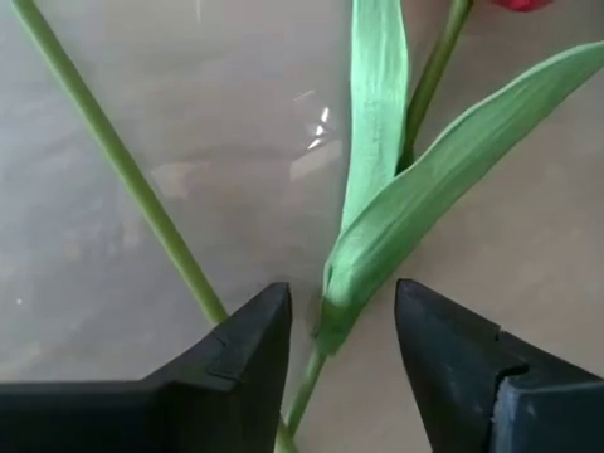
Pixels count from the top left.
Tell me whether the green leaf near (379, 239) is above or below the gripper axis in the wrist view, and how far. Answer: 0.7 in up
In the end effector's frame, what displacement reaches the green stem near (317, 359)? Answer: 0.3 in left / 0.9 in down / 0.0 in forward
I want to know how far the green leaf near (379, 239) is from the camera. Answer: ~3.8 in
